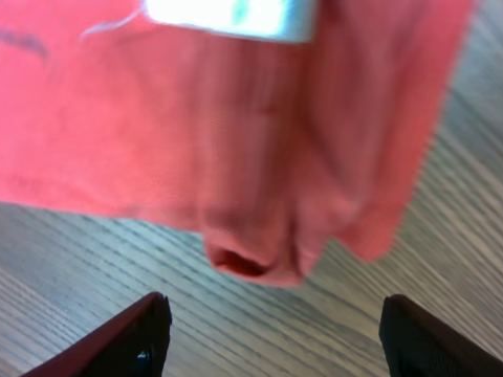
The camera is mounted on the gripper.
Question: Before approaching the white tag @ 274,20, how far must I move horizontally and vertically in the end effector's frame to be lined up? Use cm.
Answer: left 0.1 centimeters, up 7.5 centimeters

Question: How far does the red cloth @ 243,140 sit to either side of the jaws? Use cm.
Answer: left 1.3 centimeters

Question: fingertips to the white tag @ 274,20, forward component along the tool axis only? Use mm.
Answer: 64 millimeters

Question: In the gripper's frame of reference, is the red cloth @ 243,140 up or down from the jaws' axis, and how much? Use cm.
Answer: up 3.1 centimeters

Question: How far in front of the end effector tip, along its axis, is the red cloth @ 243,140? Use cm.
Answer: 6.2 centimeters

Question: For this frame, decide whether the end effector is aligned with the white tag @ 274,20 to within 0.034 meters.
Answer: no

